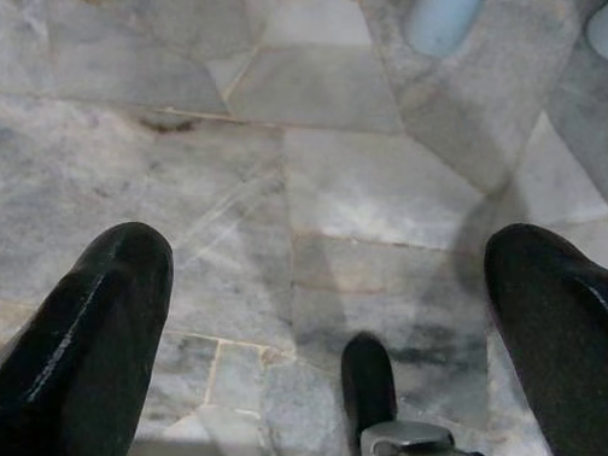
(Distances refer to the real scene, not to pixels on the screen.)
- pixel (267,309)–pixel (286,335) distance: 5 cm
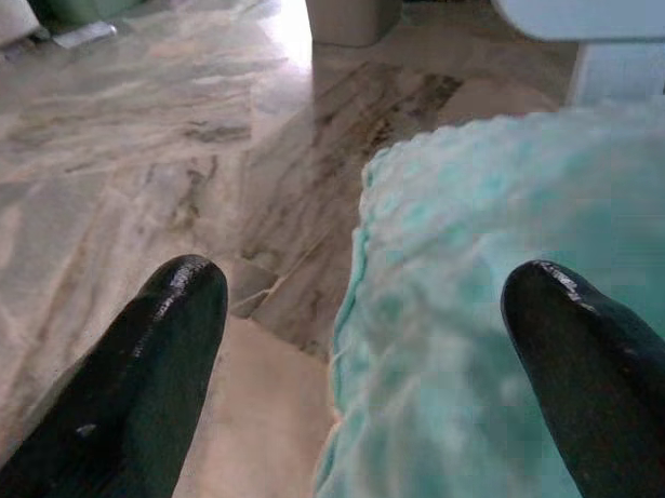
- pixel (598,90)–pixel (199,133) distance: 100 cm
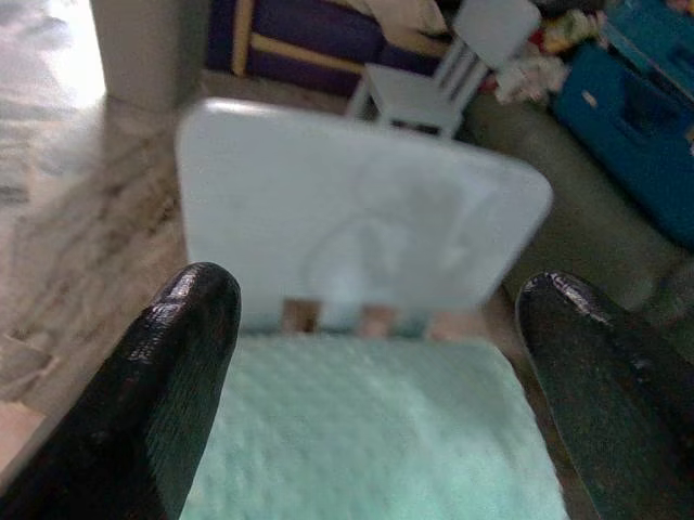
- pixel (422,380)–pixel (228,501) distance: 21 cm
